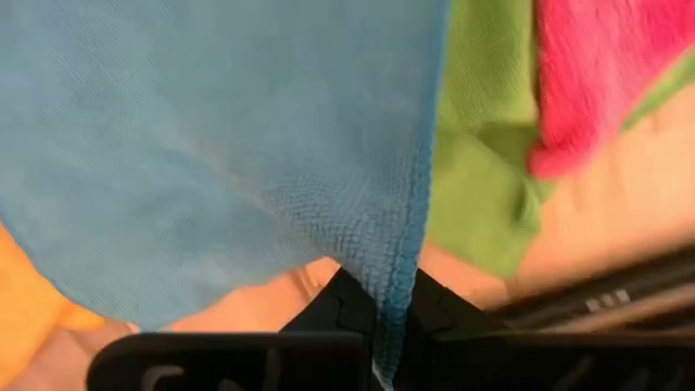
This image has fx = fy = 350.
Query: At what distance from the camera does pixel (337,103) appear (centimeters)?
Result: 17.5 cm
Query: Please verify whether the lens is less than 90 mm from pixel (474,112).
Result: no
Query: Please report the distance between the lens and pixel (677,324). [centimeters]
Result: 26.1 cm
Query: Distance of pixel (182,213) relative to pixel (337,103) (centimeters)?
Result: 12.3 cm
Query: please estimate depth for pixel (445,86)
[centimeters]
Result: 18.2 cm
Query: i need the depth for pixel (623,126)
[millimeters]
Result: 220 mm
